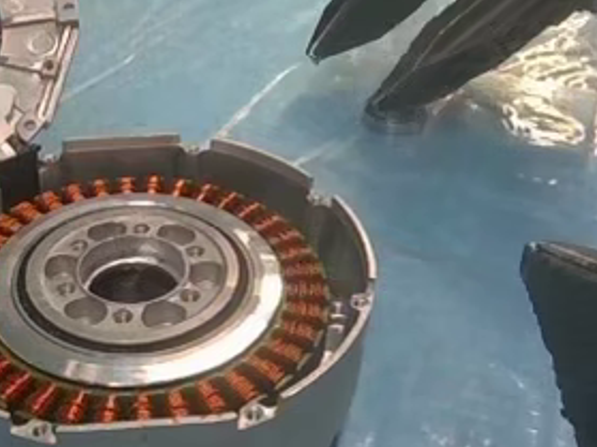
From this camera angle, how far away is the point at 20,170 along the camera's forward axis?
18.5cm

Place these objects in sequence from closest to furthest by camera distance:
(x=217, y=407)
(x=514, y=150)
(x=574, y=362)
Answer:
(x=574, y=362) → (x=217, y=407) → (x=514, y=150)

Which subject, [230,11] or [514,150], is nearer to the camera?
[514,150]

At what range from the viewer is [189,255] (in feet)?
0.564

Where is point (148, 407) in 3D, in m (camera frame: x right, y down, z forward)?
(-0.025, 0.031, 0.140)

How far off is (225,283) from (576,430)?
82mm

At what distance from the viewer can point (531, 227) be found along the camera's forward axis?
0.244 meters

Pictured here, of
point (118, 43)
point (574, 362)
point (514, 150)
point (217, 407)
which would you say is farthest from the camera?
point (118, 43)

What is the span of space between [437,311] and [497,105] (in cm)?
11.7

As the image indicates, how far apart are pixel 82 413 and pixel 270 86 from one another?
7.33 inches

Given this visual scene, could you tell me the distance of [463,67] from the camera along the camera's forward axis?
0.277 metres

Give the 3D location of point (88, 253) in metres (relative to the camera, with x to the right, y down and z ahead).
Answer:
(-0.043, 0.006, 0.169)

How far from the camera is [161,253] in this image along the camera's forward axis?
0.172 metres

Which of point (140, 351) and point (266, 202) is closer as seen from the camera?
point (140, 351)

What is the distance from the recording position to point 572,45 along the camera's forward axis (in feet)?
1.157

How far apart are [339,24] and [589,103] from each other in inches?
3.56

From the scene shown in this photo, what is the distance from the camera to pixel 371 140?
0.276 meters

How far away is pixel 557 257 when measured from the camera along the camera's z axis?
3.98 inches

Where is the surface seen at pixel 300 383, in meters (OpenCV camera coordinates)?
(0.000, 0.026, 0.141)

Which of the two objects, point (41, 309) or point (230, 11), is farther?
point (230, 11)

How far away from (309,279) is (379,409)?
34 mm

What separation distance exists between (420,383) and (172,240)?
0.063 metres

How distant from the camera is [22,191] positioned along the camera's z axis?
188 mm
